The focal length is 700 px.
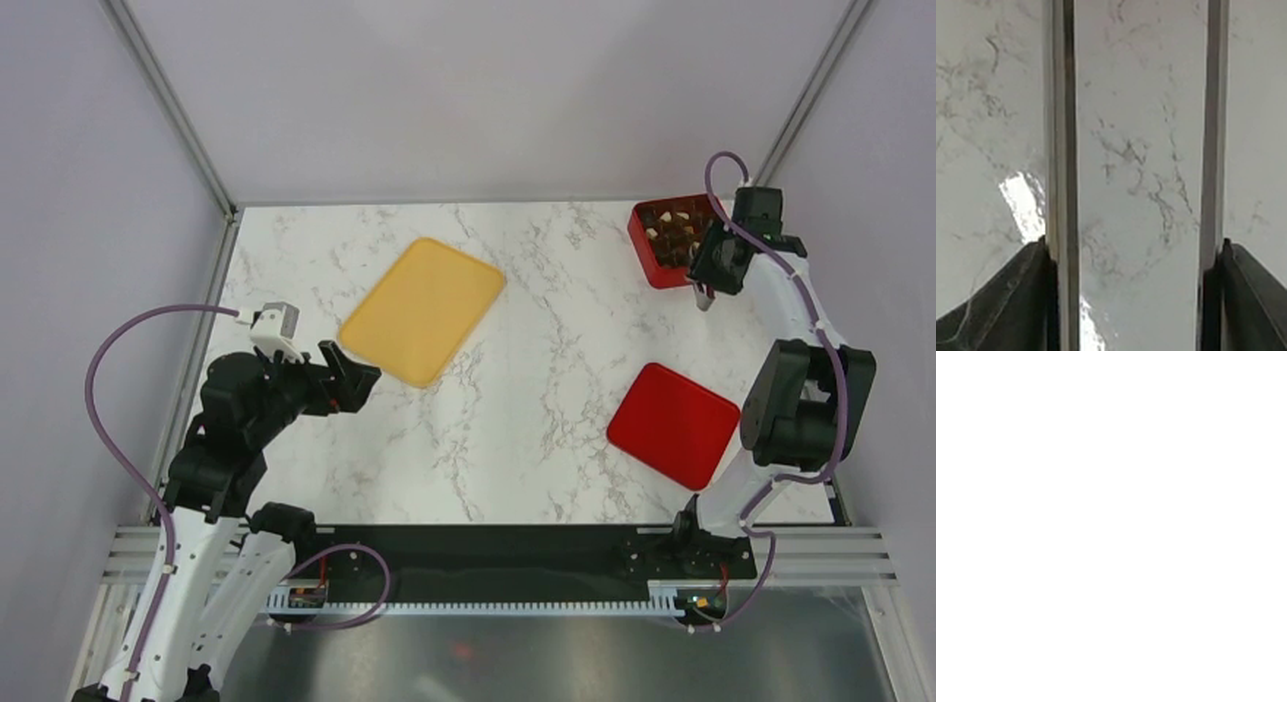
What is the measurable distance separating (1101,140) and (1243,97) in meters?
0.058

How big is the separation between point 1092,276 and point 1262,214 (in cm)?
7.4

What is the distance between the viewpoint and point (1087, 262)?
0.290 meters

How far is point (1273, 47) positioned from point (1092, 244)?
10.6 centimetres

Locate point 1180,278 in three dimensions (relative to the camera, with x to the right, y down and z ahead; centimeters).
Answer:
(2.8, 4.1, 28.3)

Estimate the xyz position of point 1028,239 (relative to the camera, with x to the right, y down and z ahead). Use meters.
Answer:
(-0.034, 0.026, 0.294)

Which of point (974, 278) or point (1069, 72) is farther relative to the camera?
point (974, 278)

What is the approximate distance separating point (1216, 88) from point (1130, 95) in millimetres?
34

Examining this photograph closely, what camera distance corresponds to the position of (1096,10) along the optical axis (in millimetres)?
266

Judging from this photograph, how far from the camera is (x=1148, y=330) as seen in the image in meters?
0.291

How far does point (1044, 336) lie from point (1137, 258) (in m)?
0.157

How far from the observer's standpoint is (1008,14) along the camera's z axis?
0.898ft

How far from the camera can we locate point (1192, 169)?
27.2 cm

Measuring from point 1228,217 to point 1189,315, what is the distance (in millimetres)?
45

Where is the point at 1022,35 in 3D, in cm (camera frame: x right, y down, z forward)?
(-3.4, -5.5, 27.4)

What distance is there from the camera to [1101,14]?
0.266 meters

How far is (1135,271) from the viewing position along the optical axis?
0.939 ft

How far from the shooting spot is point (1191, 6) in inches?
10.16

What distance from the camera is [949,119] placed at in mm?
289
